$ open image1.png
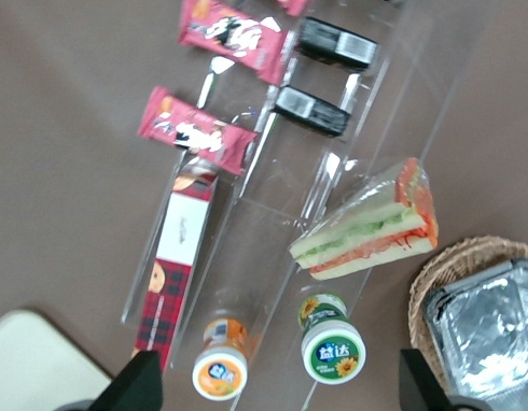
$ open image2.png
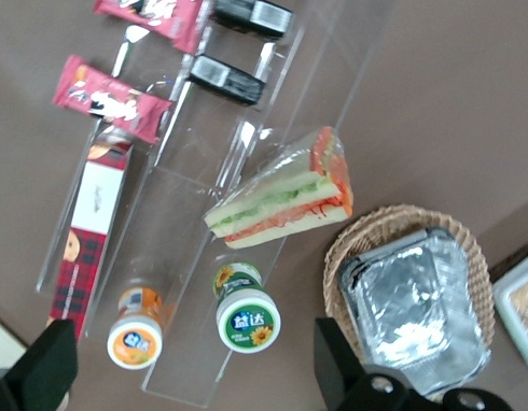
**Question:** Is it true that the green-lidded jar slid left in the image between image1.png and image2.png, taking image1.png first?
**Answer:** yes

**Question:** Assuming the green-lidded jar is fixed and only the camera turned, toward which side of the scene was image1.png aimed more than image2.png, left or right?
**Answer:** left

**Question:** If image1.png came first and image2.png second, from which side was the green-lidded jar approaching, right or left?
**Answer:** right

